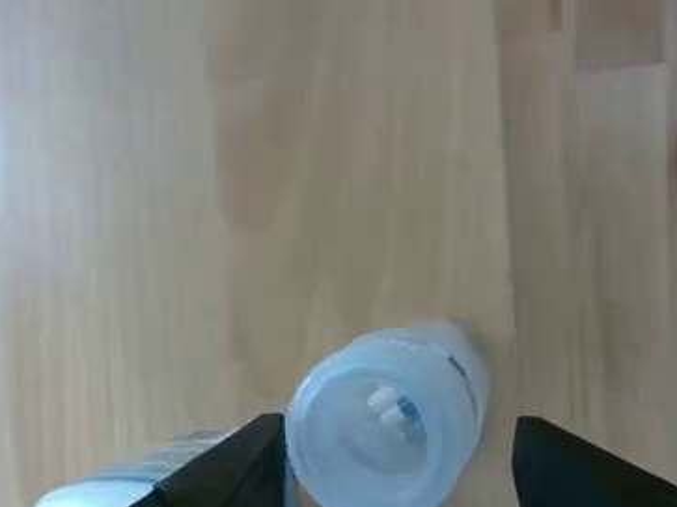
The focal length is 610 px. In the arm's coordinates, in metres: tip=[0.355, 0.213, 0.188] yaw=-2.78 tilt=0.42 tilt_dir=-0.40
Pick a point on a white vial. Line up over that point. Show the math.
White vial: pixel (386, 407)
Going straight down, the gripper lands at: (412, 445)
Error right in the image: about -0.004 m
Error up in the image: about 0.007 m
Image right, in the arm's axes = (cos(yaw), sin(yaw)) = (cos(-2.78), sin(-2.78)) = (-0.935, -0.354)
Image up, in the arm's axes = (-sin(yaw), cos(yaw)) = (0.354, -0.935)
Move = error right * image right + error up * image up = -0.004 * (-0.935, -0.354) + 0.007 * (0.354, -0.935) = (0.006, -0.005) m
New position = tip + move = (0.355, 0.213) + (0.006, -0.005) = (0.361, 0.208) m
Distance to move = sqrt(0.006^2 + (-0.005)^2) = 0.008 m
Lined up to begin with (within 0.02 m)? 0.008 < 0.02, so yes
